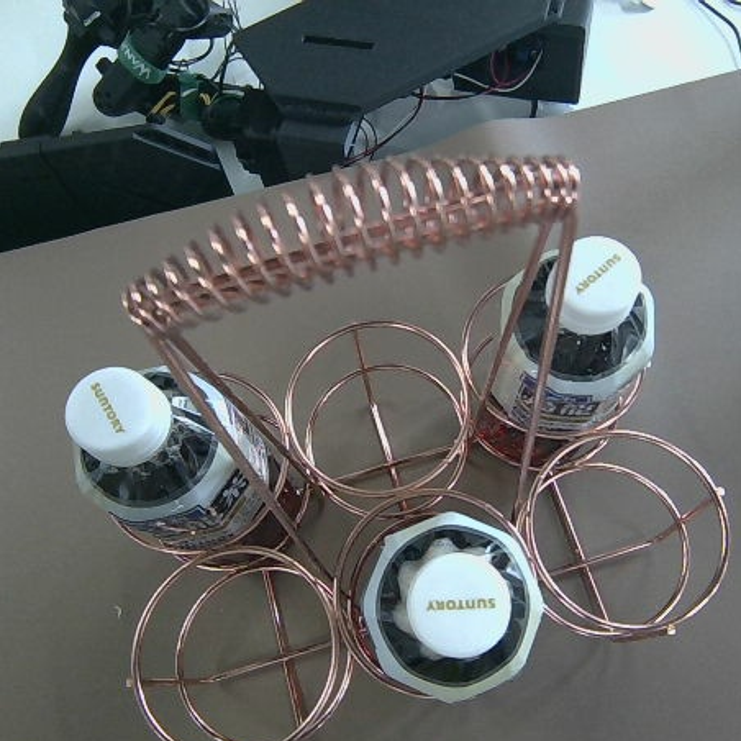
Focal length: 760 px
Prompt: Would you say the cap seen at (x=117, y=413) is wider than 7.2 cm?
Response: No

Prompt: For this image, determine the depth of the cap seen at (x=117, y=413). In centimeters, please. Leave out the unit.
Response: 24.8

